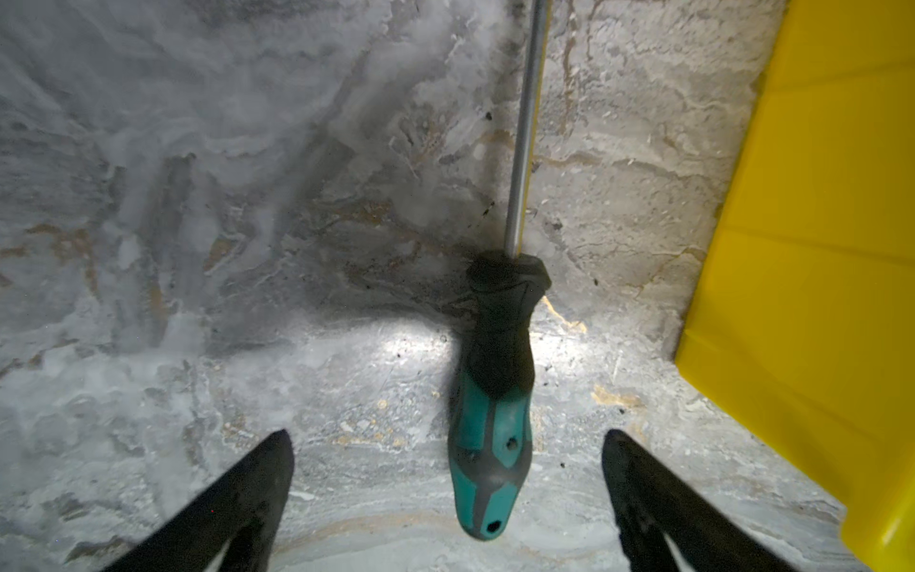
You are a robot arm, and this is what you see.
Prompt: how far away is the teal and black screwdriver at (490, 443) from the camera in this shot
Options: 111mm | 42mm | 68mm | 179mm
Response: 111mm

